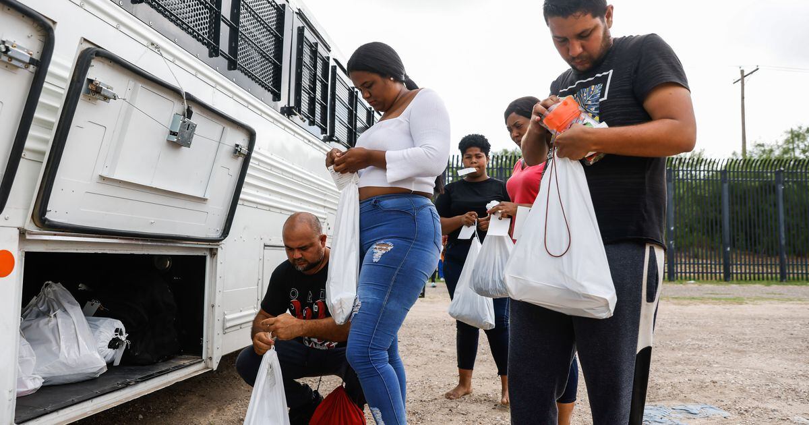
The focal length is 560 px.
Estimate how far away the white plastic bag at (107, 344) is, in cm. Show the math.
Edge pixels: (99, 316), (117, 365)
Physical size ≈ 25.2 cm
Apparent size = √((117 - 99)² + (365 - 316)²) = 52 px
Distance from the camera = focal length · physical size / apparent size = 560 · 25.2 / 52 = 271.4 cm
